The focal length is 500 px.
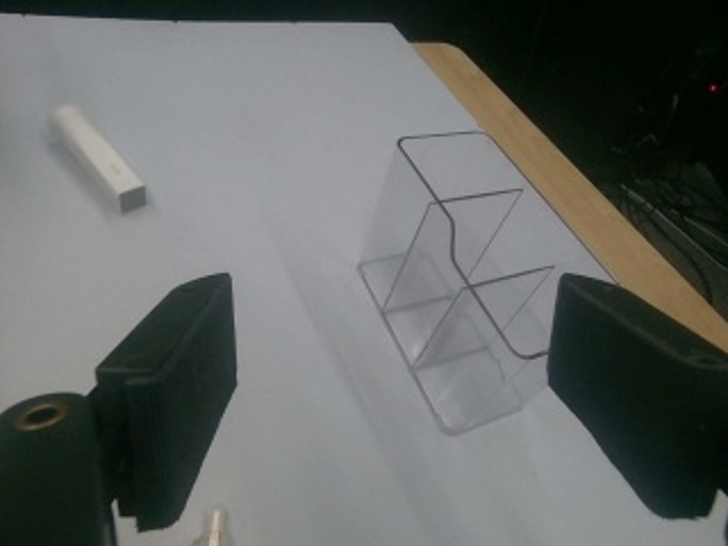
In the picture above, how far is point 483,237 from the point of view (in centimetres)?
27.3

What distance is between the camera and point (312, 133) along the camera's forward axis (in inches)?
16.24

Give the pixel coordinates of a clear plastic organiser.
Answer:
(456, 285)

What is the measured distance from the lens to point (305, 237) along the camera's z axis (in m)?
0.336

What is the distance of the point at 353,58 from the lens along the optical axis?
1.674 ft

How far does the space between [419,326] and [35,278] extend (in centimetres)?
21.5

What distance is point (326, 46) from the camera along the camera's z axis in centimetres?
51.0

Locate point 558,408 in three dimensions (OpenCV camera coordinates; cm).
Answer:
(11.5, 8.0, 29.8)

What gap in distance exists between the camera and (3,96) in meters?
0.349

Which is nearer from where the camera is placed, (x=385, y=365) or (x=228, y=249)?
(x=385, y=365)

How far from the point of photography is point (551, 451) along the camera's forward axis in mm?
278

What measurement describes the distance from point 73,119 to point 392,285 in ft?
0.783

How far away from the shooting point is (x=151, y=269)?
11.32 inches

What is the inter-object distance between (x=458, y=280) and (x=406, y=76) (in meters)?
0.342

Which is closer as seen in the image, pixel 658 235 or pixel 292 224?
pixel 292 224

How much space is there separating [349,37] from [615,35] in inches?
43.84

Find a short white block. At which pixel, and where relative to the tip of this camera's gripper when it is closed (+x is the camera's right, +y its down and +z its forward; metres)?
(98, 158), offset (-0.172, -0.082, 0.193)

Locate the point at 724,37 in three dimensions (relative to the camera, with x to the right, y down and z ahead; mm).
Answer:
(1070, -701, 1521)

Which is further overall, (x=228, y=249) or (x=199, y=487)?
(x=228, y=249)
